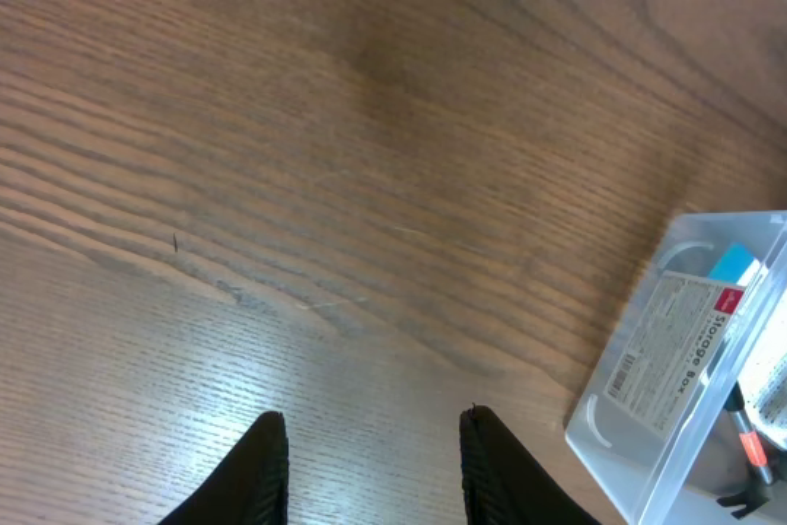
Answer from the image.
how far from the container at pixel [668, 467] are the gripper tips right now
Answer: Around 17.5 centimetres, I'd say.
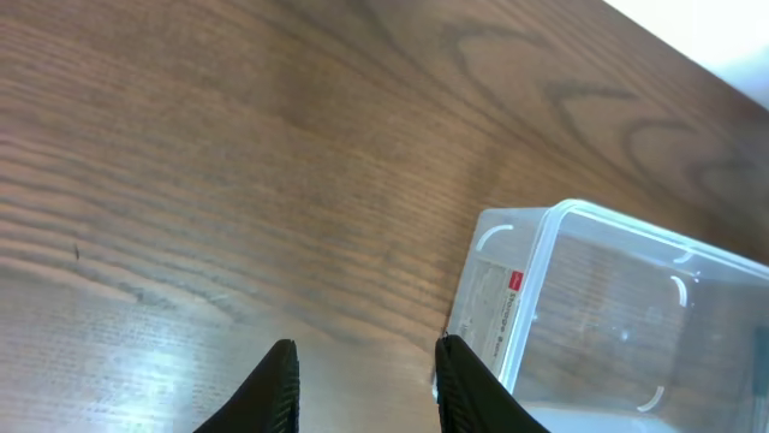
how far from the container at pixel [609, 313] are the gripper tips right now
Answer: Around 37.1 centimetres, I'd say.
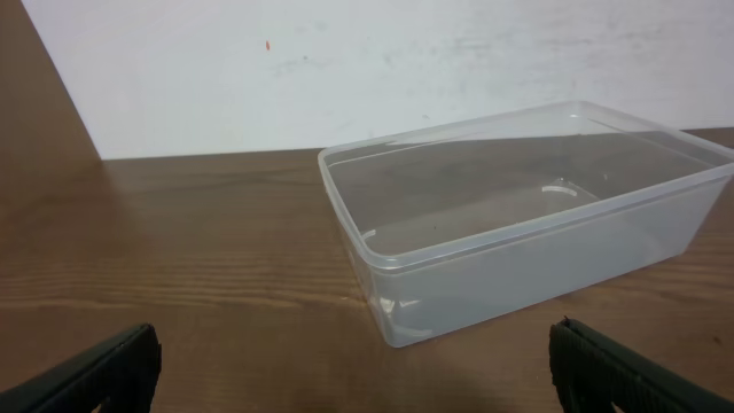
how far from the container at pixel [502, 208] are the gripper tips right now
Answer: Around 36.9 centimetres, I'd say.
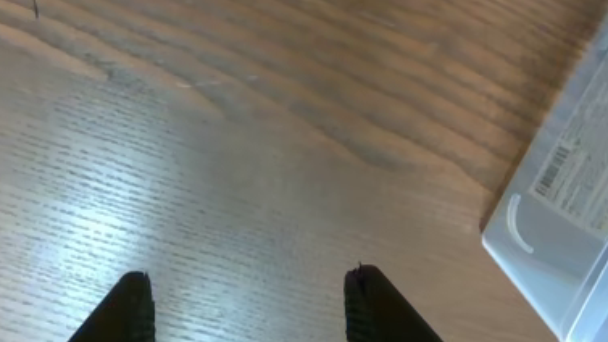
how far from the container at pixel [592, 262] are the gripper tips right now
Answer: Around 17.4 centimetres, I'd say.
